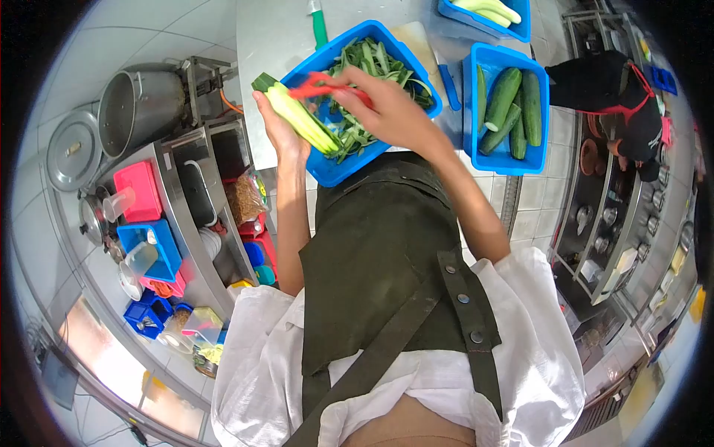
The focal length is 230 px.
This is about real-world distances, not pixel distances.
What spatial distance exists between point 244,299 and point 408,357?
277mm

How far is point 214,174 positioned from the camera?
855 mm

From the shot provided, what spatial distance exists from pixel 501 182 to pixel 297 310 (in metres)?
1.739

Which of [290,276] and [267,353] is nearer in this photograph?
[267,353]

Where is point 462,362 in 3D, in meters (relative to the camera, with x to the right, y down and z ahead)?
(0.091, 0.118, 0.169)

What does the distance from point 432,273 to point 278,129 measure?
0.299m

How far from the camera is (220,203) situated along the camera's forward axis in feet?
2.916

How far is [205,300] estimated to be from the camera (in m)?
0.952

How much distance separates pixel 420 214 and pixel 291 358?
0.275 metres

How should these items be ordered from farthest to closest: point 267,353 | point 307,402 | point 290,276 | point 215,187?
point 215,187 → point 290,276 → point 267,353 → point 307,402

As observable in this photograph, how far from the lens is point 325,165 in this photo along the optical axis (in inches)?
19.12

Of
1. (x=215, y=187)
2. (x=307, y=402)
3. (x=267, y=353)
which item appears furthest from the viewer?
(x=215, y=187)

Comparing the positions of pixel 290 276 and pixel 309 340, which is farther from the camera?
pixel 290 276

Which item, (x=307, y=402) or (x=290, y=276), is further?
(x=290, y=276)

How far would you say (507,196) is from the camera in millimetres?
1731

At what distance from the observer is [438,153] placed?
0.265m

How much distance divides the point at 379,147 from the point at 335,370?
394 mm

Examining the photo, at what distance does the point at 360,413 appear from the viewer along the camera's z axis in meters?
0.135

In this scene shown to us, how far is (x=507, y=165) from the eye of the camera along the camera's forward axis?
49.8cm

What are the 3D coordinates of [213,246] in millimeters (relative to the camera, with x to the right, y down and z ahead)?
(-721, 66, 936)

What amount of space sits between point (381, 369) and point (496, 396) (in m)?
0.115

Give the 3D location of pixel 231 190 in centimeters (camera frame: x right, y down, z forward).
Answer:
(-74.4, -23.7, 113.6)

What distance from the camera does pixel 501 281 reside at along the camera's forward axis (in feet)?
0.843
